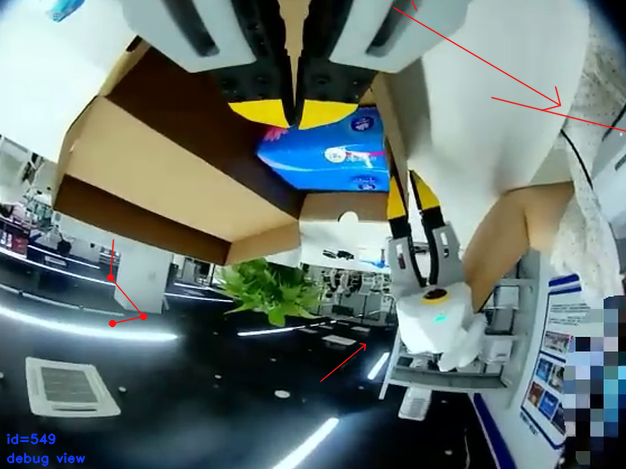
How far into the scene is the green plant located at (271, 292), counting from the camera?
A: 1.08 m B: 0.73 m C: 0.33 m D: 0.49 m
B: 0.73 m
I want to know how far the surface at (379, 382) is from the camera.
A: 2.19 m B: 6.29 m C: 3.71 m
C: 3.71 m
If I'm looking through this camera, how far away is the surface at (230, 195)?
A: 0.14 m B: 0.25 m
B: 0.25 m
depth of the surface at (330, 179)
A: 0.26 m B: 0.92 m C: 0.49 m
A: 0.26 m
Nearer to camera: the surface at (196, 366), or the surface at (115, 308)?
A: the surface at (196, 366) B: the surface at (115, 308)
A: the surface at (196, 366)
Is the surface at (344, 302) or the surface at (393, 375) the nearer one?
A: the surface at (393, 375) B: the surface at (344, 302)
A: the surface at (393, 375)
